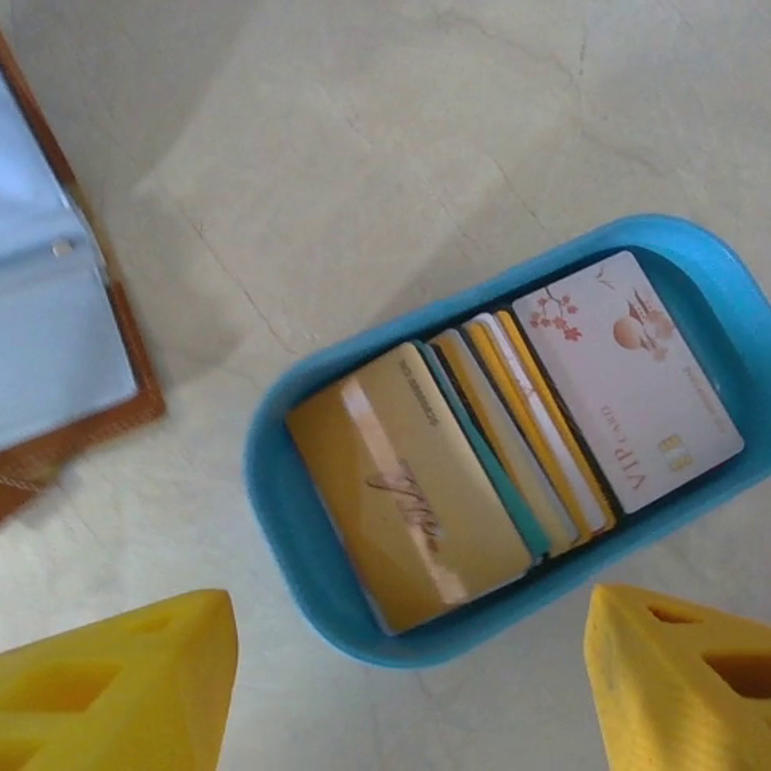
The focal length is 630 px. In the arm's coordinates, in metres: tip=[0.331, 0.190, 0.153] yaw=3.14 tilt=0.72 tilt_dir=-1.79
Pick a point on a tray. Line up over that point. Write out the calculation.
Tray: at (770, 370)
Where the gripper would land: (342, 581)
Error right in the image ≈ 0.151 m
Error up in the image ≈ 0.071 m
Image right, in the arm's axes = (cos(yaw), sin(yaw)) = (cos(3.14), sin(3.14)) = (-1.000, 0.002)
Image up, in the arm's axes = (-sin(yaw), cos(yaw)) = (-0.002, -1.000)
Move = error right * image right + error up * image up = 0.151 * (-1.000, 0.002) + 0.071 * (-0.002, -1.000) = (-0.151, -0.071) m
Target = tip + move = (0.331, 0.190) + (-0.151, -0.071) = (0.180, 0.119) m
Length of the move = sqrt((-0.151)^2 + (-0.071)^2) = 0.167 m
Lined up to begin with (within 0.02 m)? 0.167 >= 0.02, so no
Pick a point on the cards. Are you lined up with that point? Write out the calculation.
Cards: at (408, 490)
Where the gripper would land: (342, 581)
Error right in the image ≈ 0.022 m
Error up in the image ≈ 0.030 m
Image right, in the arm's axes = (cos(yaw), sin(yaw)) = (cos(3.14), sin(3.14)) = (-1.000, 0.002)
Image up, in the arm's axes = (-sin(yaw), cos(yaw)) = (-0.002, -1.000)
Move = error right * image right + error up * image up = 0.022 * (-1.000, 0.002) + 0.030 * (-0.002, -1.000) = (-0.022, -0.030) m
Target = tip + move = (0.331, 0.190) + (-0.022, -0.030) = (0.309, 0.160) m
Length of the move = sqrt((-0.022)^2 + (-0.030)^2) = 0.037 m
Lined up (within 0.02 m)? 0.037 >= 0.02, so no
